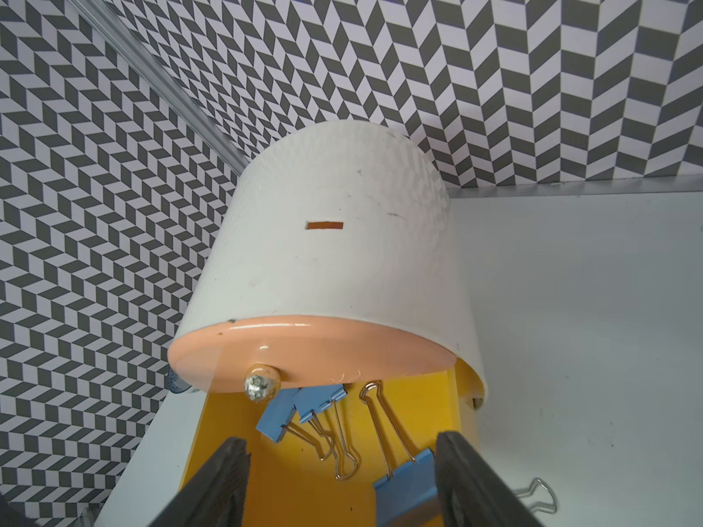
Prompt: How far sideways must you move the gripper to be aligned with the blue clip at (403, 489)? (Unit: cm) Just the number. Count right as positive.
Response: 4.9

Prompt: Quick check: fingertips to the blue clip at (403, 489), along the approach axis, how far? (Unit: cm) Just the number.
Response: 5.0

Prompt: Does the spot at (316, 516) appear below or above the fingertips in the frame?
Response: below

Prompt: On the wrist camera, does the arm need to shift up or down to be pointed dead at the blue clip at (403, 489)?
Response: down

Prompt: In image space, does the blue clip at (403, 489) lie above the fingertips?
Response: no

